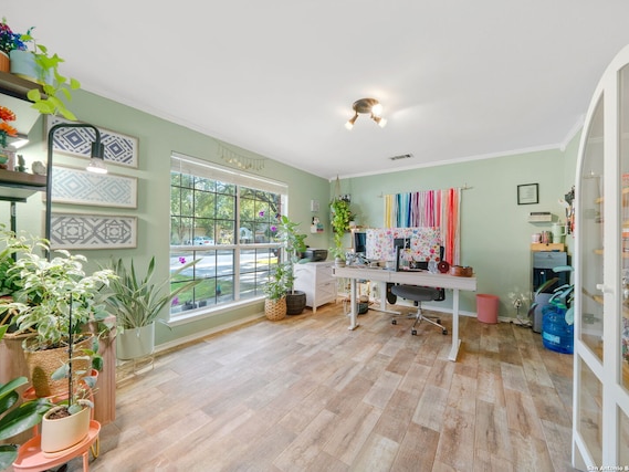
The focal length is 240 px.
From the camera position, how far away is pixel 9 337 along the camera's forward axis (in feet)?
4.06

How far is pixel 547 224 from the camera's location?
3.10m

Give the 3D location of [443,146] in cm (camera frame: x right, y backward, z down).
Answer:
(183, -325, -126)

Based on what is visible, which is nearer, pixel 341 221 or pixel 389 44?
pixel 389 44

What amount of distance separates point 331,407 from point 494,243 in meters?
3.29

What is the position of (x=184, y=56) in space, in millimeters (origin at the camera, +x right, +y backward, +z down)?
(-923, -1783, -1286)

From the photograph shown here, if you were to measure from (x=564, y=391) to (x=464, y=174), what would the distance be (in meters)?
2.93

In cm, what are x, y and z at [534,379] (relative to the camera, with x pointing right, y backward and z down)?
(187, -192, 122)

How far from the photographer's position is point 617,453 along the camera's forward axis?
0.85m

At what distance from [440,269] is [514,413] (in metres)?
1.35

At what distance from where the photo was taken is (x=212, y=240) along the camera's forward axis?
3.23m

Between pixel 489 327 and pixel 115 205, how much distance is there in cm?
452

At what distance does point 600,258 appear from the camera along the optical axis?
1038mm

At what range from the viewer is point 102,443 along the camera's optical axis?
4.86 ft

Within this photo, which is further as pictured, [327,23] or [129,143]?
[129,143]

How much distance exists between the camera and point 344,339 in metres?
2.79

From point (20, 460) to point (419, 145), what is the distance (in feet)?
13.4

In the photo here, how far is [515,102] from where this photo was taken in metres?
2.13

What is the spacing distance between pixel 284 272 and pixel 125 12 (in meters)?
2.97

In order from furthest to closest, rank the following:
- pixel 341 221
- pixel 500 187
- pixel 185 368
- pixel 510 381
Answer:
pixel 341 221 > pixel 500 187 > pixel 185 368 > pixel 510 381

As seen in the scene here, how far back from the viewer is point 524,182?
3.22 meters

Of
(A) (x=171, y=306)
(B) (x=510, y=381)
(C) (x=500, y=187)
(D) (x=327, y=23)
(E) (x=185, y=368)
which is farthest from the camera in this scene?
(C) (x=500, y=187)

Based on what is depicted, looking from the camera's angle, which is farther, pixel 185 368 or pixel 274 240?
pixel 274 240
